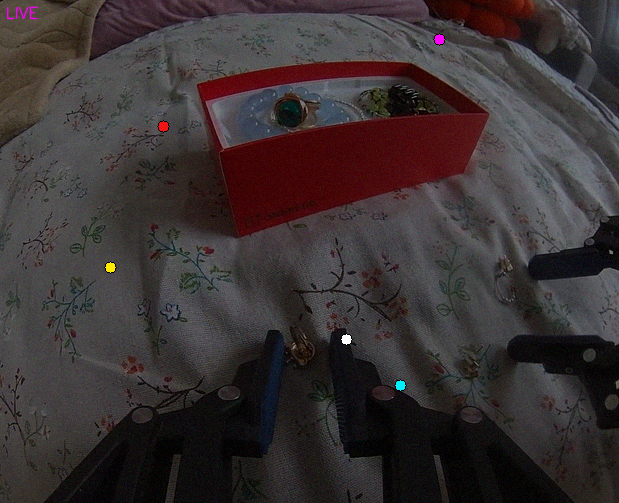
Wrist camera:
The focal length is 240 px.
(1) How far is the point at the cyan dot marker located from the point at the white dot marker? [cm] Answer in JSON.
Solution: {"result_cm": 3.6}
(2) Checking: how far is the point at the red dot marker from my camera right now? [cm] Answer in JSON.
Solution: {"result_cm": 20.3}
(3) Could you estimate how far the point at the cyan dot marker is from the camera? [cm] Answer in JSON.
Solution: {"result_cm": 11.2}
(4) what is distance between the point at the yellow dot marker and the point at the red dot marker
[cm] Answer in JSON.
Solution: {"result_cm": 14.2}
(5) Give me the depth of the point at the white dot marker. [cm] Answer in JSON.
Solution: {"result_cm": 10.8}
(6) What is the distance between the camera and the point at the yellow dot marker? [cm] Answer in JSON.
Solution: {"result_cm": 12.8}
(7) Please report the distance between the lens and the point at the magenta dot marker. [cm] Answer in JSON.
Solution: {"result_cm": 34.0}
